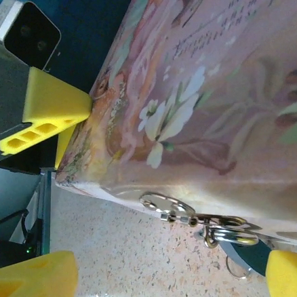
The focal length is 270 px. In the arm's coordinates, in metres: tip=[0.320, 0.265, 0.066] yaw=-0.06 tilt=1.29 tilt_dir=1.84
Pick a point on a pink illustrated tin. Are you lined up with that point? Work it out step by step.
Pink illustrated tin: at (247, 89)
Where the gripper would land if lowered vertically: (266, 290)
Offset right in the picture: about 0.056 m (measured in the arm's xy plane; from this camera angle, the point appears left of the landing spot)
Offset up in the picture: about 0.016 m
Picture right, in the arm's axes = (cos(yaw), sin(yaw)) = (cos(-0.06), sin(-0.06)) = (0.998, -0.060)
Picture up, in the arm's axes = (-sin(yaw), cos(yaw)) = (0.060, 0.998)
Move = offset right * picture right + offset up * picture up = 0.056 * (0.998, -0.060) + 0.016 * (0.060, 0.998) = (0.057, 0.013) m
Target = tip + move = (0.320, 0.265) + (0.057, 0.013) = (0.377, 0.278) m
Distance to move = sqrt(0.057^2 + 0.013^2) = 0.058 m
Lined up (within 0.02 m)? 0.058 >= 0.02, so no
